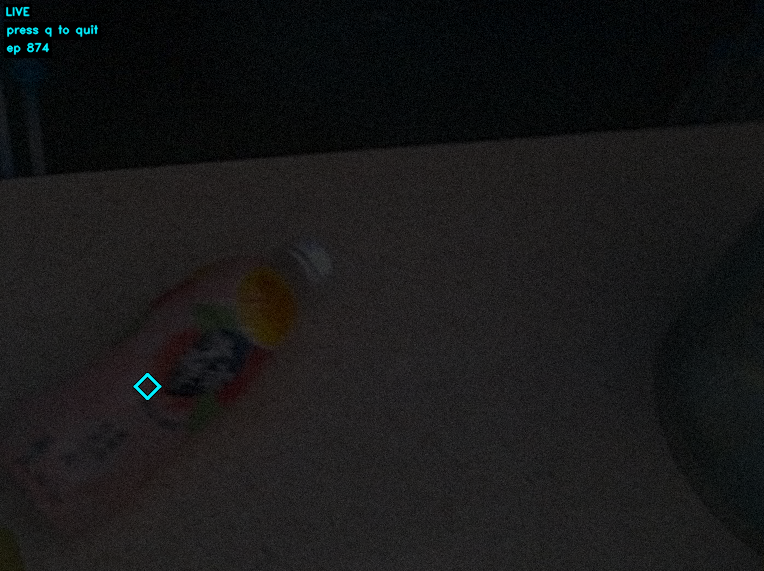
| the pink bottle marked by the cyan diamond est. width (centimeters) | 6.3 |
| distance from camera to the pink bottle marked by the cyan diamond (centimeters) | 41.7 |
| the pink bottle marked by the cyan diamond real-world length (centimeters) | 20.2 |
